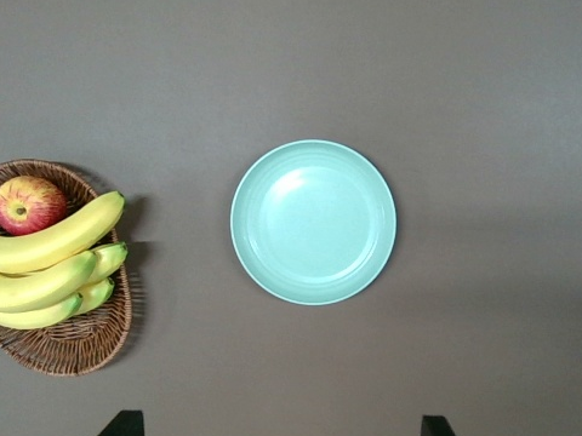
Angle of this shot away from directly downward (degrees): 8 deg
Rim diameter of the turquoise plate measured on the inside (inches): 7 in
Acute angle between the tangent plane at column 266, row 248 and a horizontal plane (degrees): 21 deg
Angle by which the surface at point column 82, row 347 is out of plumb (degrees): 65 deg
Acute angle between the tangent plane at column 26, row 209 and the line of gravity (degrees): 80 deg
